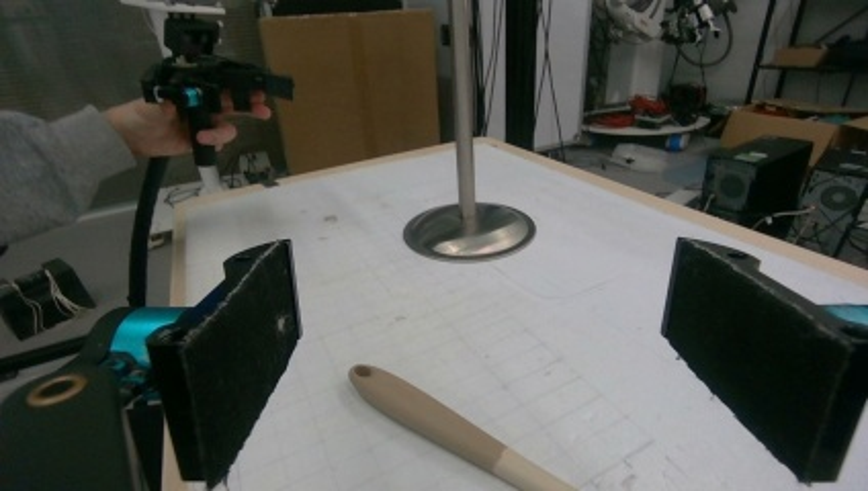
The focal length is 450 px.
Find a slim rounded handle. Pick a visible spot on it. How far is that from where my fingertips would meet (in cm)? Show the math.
Where the fingertips would meet: pixel (468, 271), depth ≈ 11.2 cm
Slim rounded handle: pixel (451, 424), depth ≈ 25.1 cm
Forward = object depth - fingertip depth = 25.1 - 11.2 = 13.9 cm
Right of the fingertips ≈ 0.1 cm
Down from the fingertips ≈ 9.5 cm
Straight-line distance = √(forward² + right² + down²) = √(13.9² + 0.1² + 9.5²) = 16.8 cm
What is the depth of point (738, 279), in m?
0.073
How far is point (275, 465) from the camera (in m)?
0.253
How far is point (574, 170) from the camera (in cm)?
65.1
